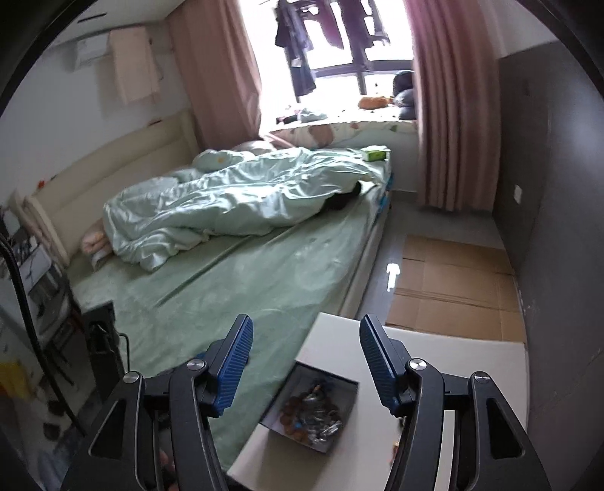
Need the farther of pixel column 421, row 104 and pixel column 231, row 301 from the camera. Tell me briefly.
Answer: pixel column 421, row 104
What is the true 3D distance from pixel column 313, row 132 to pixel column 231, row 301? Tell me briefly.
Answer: It's about 1.563 m.
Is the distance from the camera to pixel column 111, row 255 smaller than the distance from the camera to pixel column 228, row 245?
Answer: No
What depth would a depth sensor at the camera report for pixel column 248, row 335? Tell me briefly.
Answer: Maybe 0.110 m.
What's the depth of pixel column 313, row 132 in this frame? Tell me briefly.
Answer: Around 1.622 m.
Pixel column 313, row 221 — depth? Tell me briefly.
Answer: Approximately 0.764 m.
